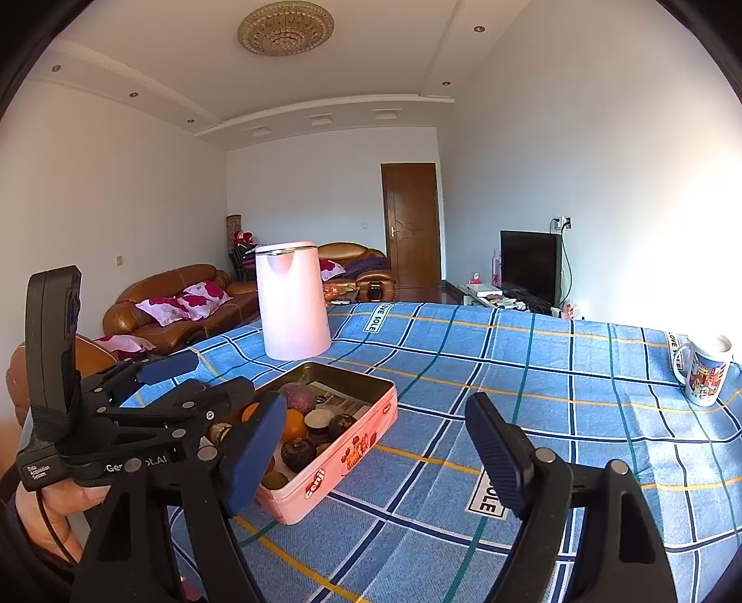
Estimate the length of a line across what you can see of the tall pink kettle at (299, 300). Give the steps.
Real span ≈ 12.5 cm
Edge pixels: (259, 305), (324, 297)
Apparent span = sqrt((324 - 259)^2 + (305 - 297)^2) = 65 px
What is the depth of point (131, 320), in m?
1.715
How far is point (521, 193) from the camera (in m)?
1.913
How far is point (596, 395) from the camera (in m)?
0.303
